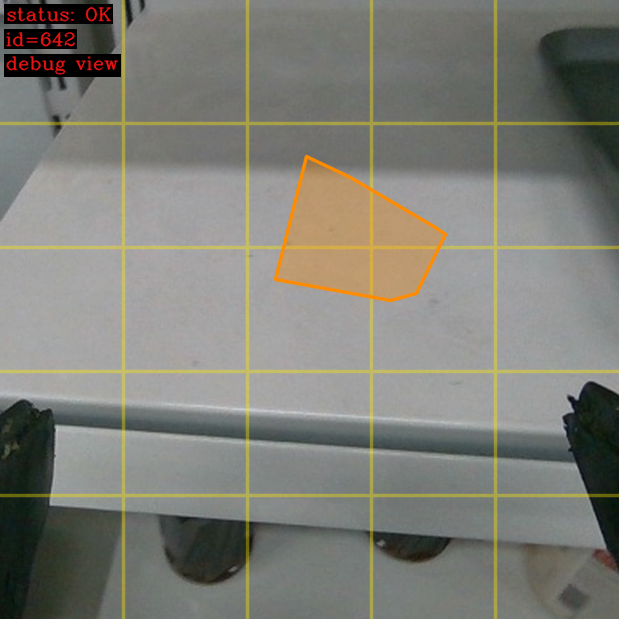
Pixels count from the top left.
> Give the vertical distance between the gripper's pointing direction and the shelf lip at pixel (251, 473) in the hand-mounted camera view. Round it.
down by 8 cm
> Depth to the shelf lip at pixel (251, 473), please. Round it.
approximately 20 cm
